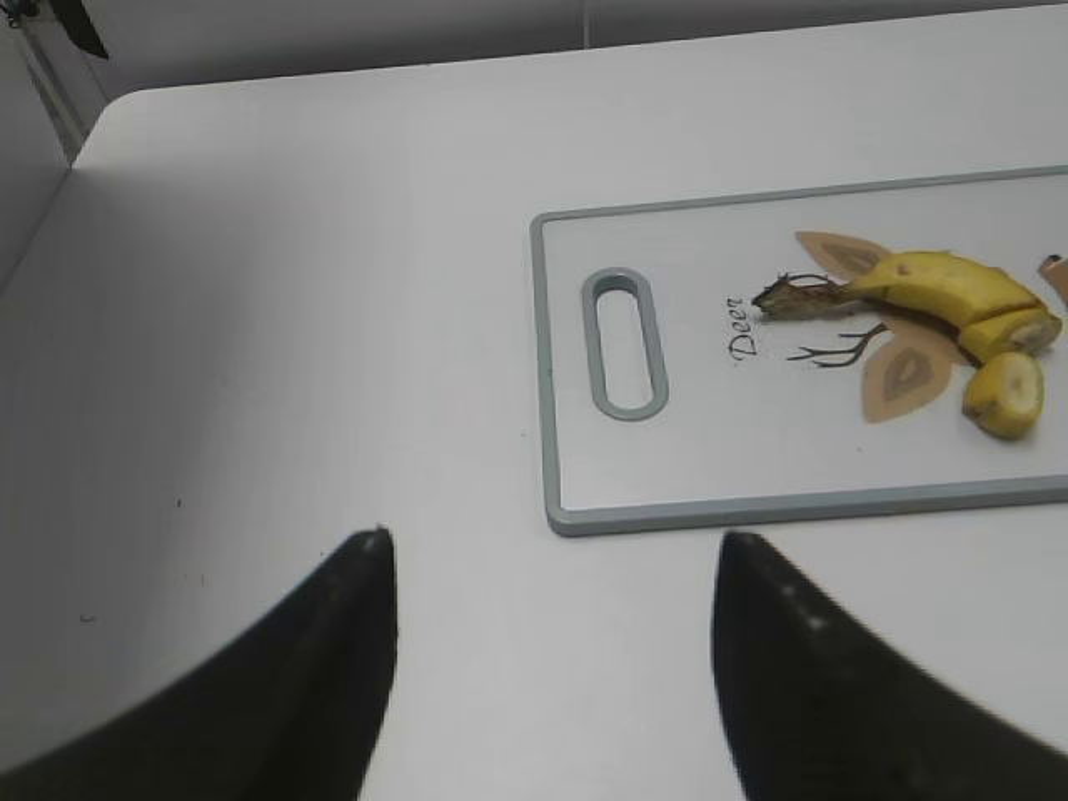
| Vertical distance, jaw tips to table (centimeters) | 22.8 |
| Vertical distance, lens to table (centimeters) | 34.1 |
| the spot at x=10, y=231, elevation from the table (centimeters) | 1.6 |
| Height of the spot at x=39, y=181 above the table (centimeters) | 1.5 |
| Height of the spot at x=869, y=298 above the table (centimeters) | 1.5 |
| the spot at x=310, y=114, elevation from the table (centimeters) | 0.0 |
